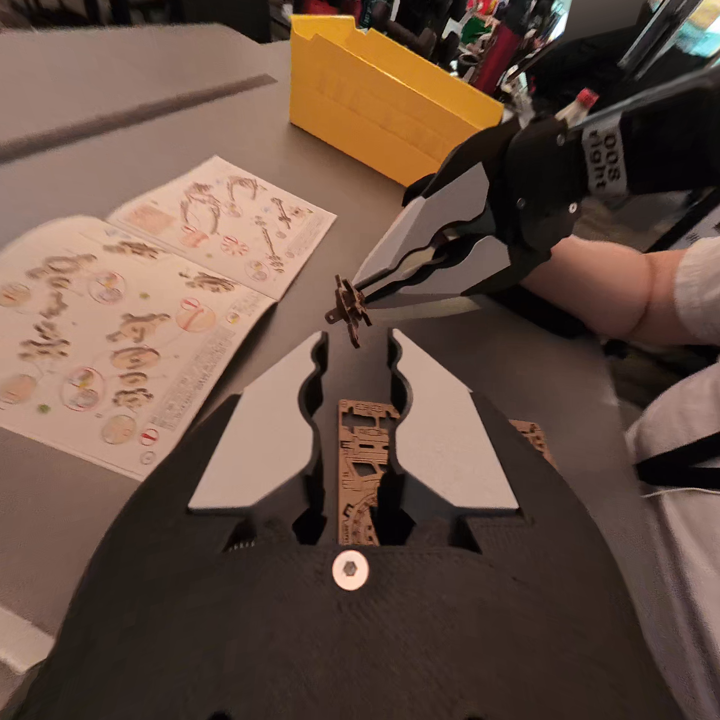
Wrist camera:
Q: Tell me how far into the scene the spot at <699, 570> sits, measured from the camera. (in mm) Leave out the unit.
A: 207
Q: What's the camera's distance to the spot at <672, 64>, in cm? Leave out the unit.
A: 133.9
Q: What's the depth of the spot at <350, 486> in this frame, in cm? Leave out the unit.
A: 18.2
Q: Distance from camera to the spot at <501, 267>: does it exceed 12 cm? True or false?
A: true
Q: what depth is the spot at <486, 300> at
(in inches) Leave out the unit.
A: 13.7
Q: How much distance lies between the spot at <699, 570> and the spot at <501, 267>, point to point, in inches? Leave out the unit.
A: 9.8
